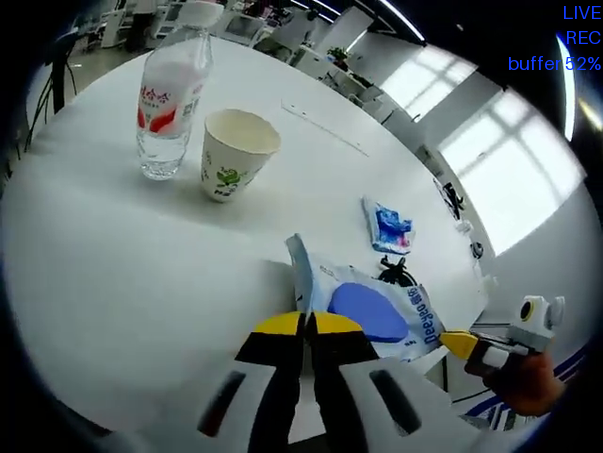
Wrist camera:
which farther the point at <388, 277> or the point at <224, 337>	the point at <388, 277>
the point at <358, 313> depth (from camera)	162 mm
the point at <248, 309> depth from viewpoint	165 mm
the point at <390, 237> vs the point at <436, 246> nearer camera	the point at <390, 237>
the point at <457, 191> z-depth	2022 mm
